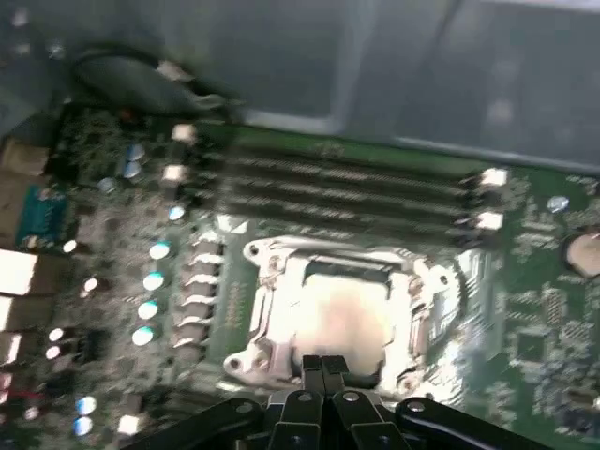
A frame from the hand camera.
[INFO] distance from camera to the cpu at <341, 311>: 18 centimeters
[INFO] the surface at <299, 338> depth value: 18 centimeters
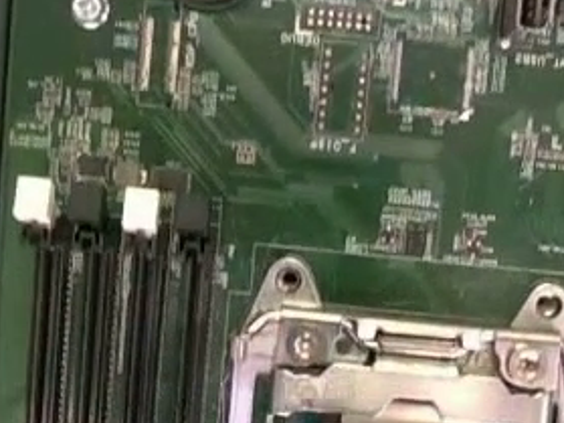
[INFO] distance from camera to the surface at <284, 264>: 17 centimeters
[INFO] the surface at <168, 193> depth value: 17 centimeters
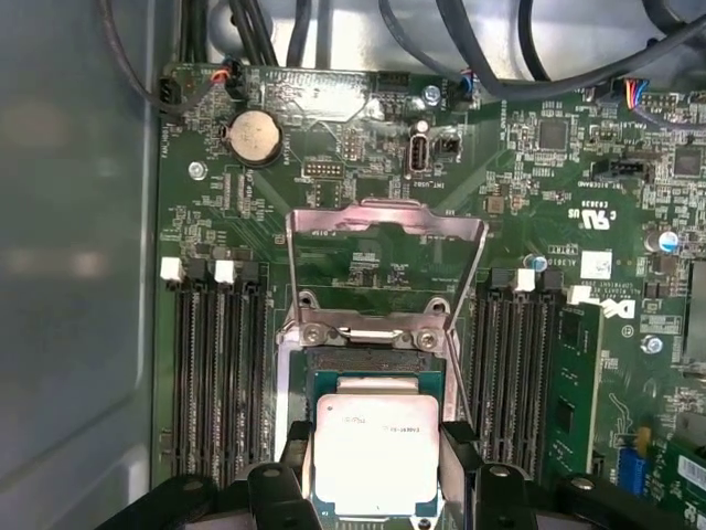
[INFO] distance from camera to the cpu at <376, 455>: 15 centimeters
[INFO] the round coin battery at <253, 137> depth value: 18 centimeters
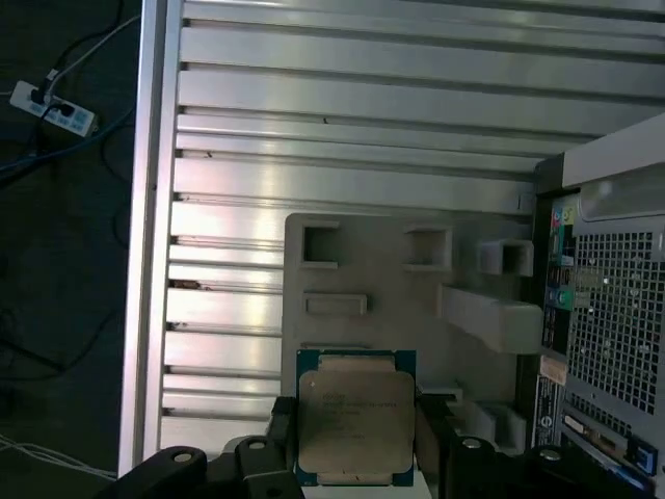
[INFO] distance from camera to the tray at <365, 271>: 37 centimeters
[INFO] the slatted table at <343, 135> depth value: 38 centimeters
